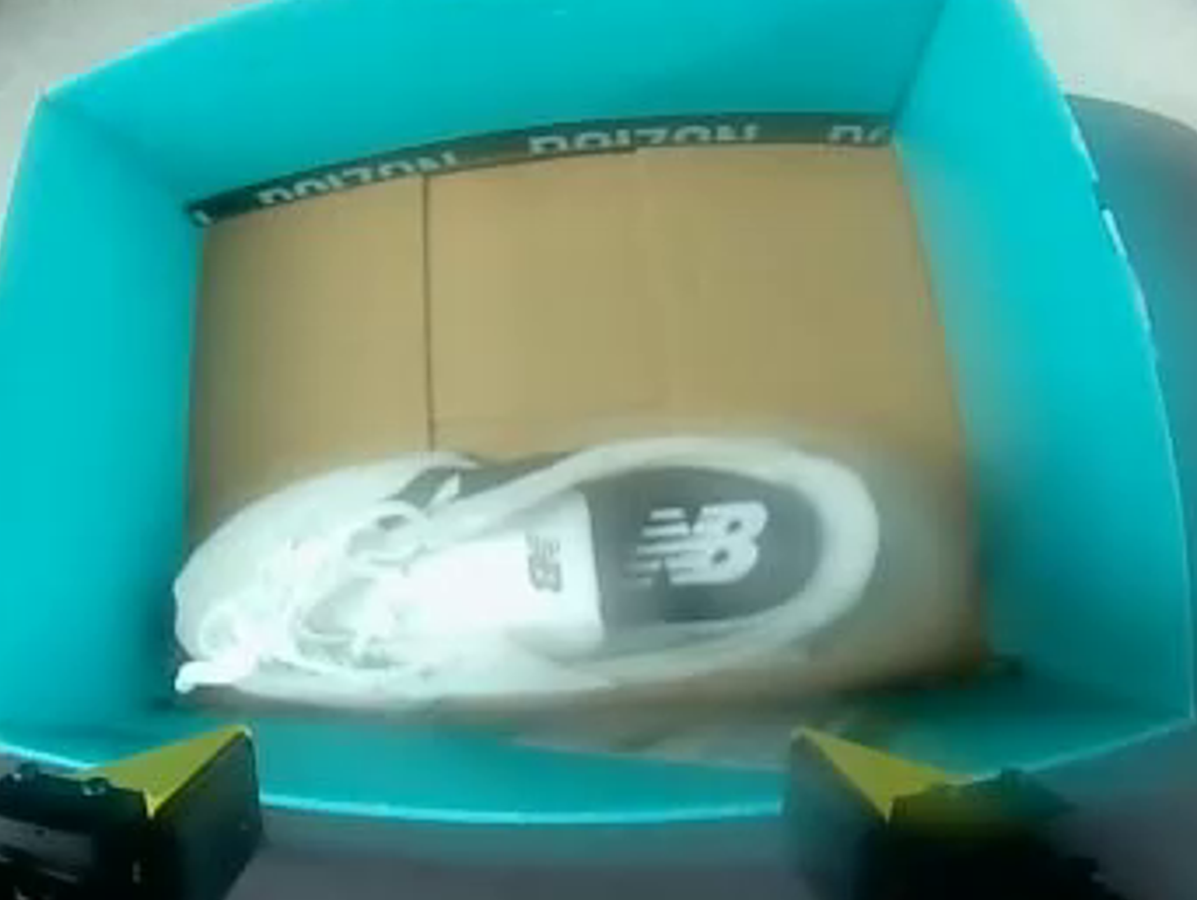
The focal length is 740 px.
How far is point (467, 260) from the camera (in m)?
0.358
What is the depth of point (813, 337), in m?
0.323
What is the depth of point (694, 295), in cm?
33.6
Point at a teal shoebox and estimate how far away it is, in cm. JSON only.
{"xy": [673, 26], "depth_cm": 25.9}
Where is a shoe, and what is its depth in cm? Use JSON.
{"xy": [418, 579], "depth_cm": 25.1}
